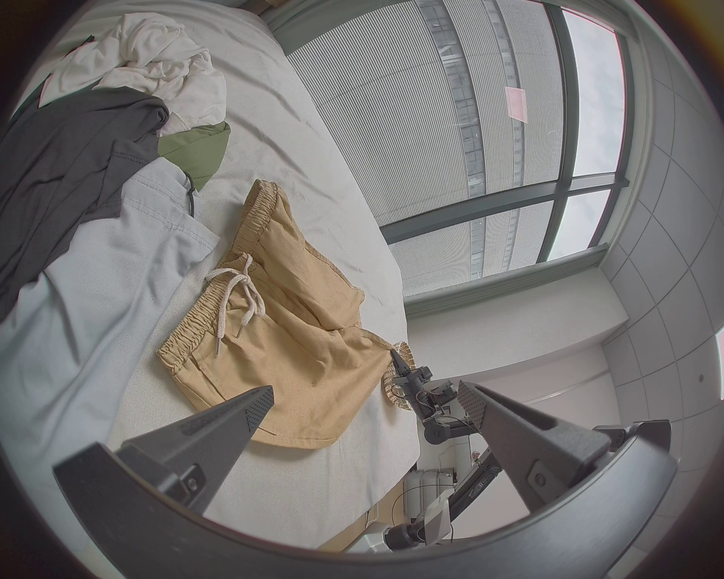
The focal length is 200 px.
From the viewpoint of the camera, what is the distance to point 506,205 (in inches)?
45.75

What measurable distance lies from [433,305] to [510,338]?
88.2 centimetres

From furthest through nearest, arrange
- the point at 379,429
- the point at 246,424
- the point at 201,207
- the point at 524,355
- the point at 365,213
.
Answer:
the point at 524,355 → the point at 365,213 → the point at 379,429 → the point at 201,207 → the point at 246,424

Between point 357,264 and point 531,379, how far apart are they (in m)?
2.750

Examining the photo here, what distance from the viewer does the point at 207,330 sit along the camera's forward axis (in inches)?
6.99

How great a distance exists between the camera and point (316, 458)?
27.7 centimetres

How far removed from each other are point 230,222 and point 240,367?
20.4 cm

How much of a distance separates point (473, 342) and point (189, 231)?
7.173ft

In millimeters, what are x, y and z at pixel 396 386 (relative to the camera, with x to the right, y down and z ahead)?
(119, 327, 612)

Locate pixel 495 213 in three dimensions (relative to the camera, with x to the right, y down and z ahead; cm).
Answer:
(100.4, -56.9, 122.1)

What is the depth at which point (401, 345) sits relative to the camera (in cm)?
78.8

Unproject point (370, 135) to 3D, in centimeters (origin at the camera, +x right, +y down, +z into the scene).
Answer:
(5.5, -90.9, 96.9)

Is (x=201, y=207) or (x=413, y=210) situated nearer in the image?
(x=201, y=207)

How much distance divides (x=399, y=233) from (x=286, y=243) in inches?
51.63

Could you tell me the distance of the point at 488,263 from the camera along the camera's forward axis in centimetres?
171.5

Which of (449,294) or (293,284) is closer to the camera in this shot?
(293,284)

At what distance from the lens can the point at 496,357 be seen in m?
1.627

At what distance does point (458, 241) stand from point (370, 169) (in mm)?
929

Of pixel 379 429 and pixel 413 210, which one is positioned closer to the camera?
pixel 379 429

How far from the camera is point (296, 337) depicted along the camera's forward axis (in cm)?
30.3

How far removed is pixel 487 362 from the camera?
64.68 inches

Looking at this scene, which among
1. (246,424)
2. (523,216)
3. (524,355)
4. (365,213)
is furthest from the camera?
(524,355)

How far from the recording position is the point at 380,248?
3.890 feet
